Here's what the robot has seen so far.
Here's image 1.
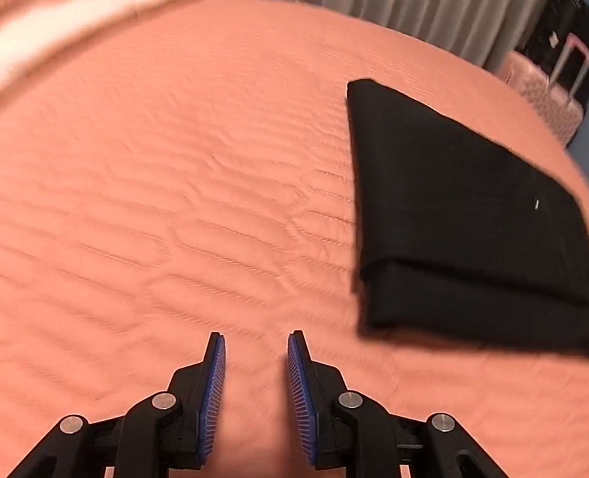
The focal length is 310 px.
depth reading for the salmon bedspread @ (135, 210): 16.1 centimeters
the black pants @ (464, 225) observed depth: 19.2 centimeters
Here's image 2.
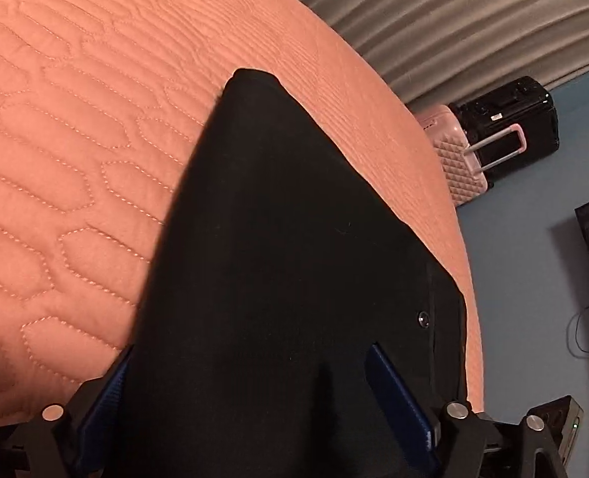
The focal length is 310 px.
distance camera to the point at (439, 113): 116.8 centimeters
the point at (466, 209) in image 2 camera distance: 135.5 centimeters
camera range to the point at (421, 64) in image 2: 118.4 centimeters
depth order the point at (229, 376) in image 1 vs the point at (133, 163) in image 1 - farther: The point at (133, 163) in image 1
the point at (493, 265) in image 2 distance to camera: 112.5 centimeters
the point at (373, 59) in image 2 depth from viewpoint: 121.9 centimeters
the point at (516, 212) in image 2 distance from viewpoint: 113.8 centimeters
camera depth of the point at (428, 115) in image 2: 122.3 centimeters
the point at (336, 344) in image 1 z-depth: 13.6 centimeters
